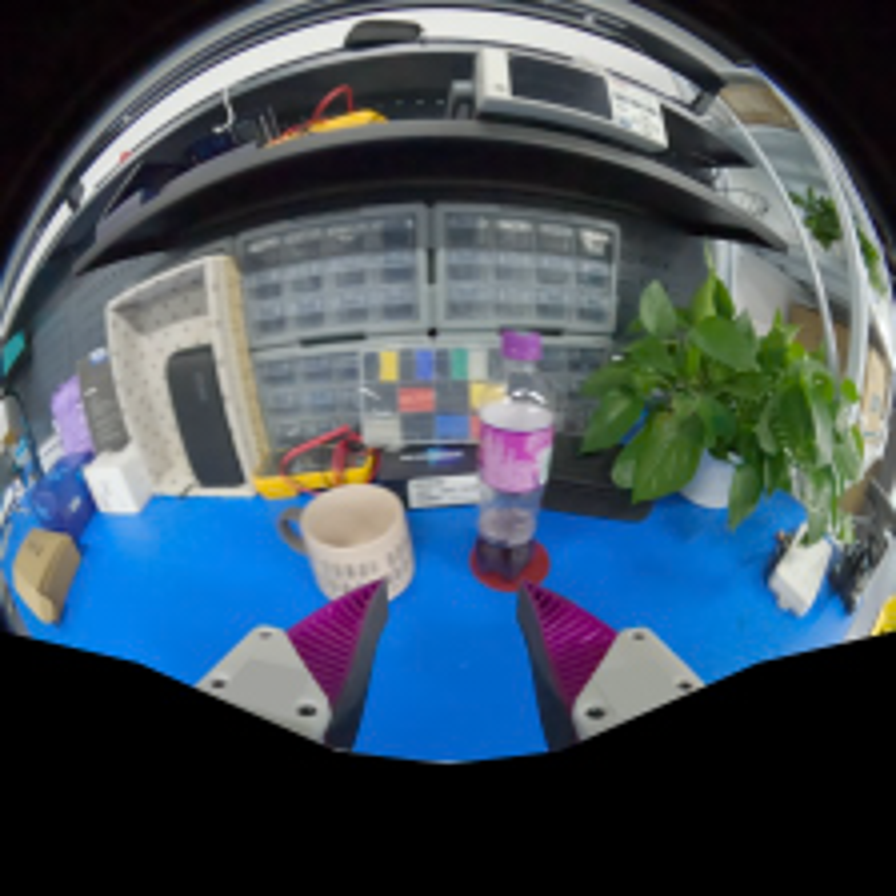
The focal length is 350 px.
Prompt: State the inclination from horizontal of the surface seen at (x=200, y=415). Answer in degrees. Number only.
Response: 89

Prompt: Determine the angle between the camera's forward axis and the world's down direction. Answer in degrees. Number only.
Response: 60

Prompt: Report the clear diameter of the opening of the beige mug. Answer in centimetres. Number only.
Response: 8.7

